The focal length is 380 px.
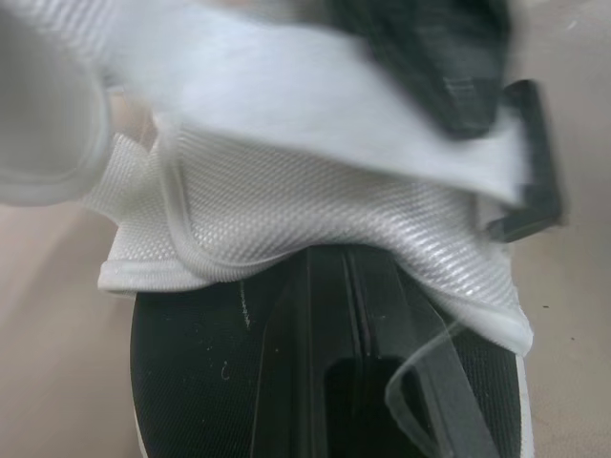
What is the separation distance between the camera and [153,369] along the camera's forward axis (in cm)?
8.8

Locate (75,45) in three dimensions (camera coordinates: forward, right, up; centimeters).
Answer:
(7.5, -4.7, 3.7)

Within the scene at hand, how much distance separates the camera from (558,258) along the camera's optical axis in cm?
9.6

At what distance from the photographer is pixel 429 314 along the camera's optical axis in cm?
6.6

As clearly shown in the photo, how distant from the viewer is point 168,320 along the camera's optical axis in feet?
0.300

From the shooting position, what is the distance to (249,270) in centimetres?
8.0

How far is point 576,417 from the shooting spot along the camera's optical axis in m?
0.076

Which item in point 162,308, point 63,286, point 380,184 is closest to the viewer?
point 380,184

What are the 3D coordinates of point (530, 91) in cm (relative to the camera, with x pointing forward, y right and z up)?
(7.0, 4.2, 2.6)

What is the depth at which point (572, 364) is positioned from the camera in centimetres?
8.1

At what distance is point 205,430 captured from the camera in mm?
83

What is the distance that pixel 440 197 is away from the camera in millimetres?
71

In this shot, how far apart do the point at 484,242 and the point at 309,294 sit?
39 mm

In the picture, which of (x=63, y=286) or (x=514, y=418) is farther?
(x=63, y=286)

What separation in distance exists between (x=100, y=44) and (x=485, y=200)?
0.267ft

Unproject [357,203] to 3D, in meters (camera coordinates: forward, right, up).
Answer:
(0.069, 0.009, 0.005)

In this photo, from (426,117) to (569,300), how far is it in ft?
0.197

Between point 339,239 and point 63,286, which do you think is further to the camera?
point 63,286

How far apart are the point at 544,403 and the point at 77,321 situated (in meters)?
0.126

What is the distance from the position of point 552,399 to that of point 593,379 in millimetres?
11

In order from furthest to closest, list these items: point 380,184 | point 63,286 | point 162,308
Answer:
point 63,286 > point 162,308 > point 380,184

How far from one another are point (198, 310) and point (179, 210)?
2.4cm
